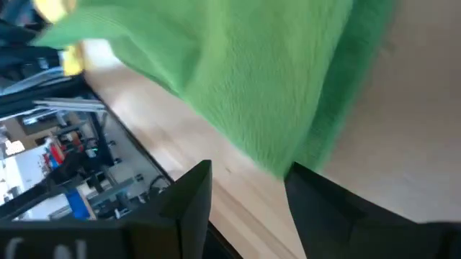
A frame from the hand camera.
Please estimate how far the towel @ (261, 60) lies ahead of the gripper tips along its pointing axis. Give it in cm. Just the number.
1.8
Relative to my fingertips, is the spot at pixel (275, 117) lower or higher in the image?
higher
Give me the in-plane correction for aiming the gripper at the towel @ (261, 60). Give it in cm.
0.5 to the right, 4.7 up
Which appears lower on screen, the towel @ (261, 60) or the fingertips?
the fingertips
